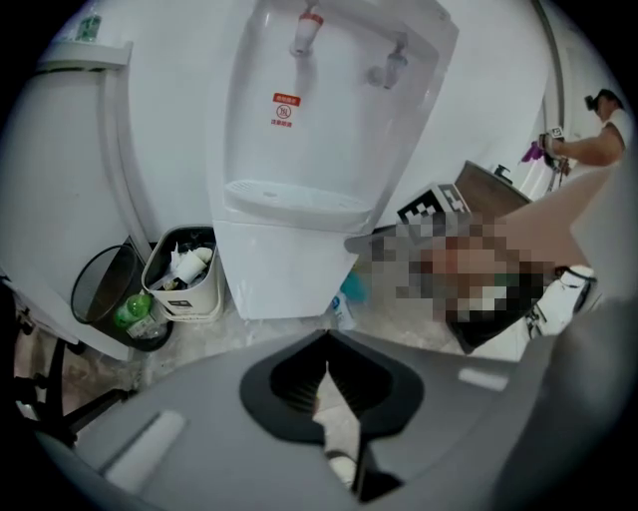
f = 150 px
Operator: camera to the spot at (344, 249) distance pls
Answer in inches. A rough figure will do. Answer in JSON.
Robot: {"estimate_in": 12}
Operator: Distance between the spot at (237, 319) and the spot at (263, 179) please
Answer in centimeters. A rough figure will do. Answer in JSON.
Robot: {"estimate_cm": 45}
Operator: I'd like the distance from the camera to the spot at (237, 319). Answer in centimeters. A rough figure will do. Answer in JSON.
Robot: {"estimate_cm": 44}
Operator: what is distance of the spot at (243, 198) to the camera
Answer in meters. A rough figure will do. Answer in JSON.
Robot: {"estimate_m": 0.18}
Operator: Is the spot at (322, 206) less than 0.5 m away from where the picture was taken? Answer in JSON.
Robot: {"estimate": true}
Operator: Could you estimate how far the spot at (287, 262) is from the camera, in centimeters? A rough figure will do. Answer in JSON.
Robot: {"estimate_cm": 30}
